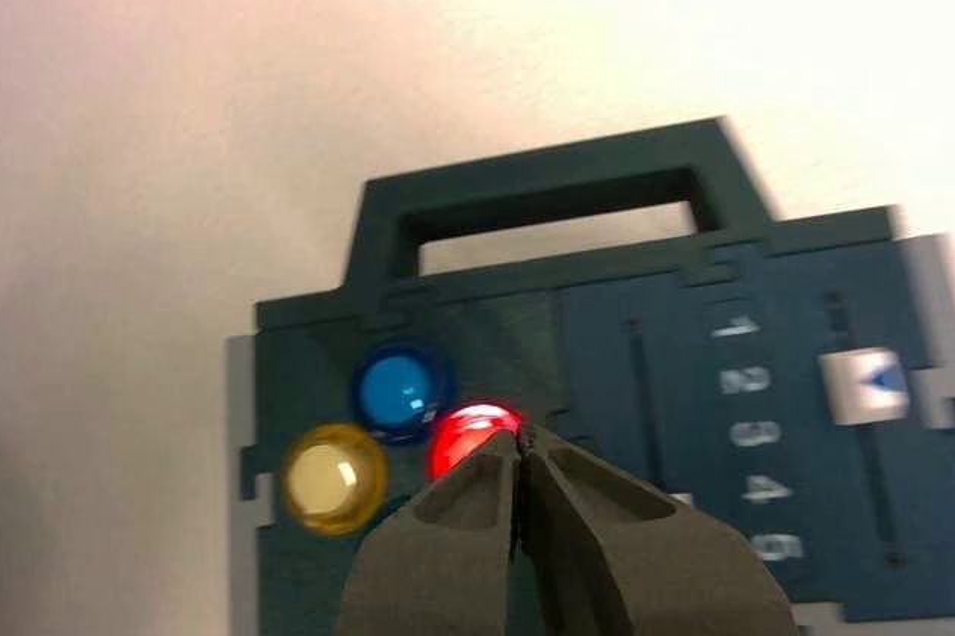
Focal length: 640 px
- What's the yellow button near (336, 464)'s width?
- 3.1cm
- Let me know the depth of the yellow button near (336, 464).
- 18.7cm
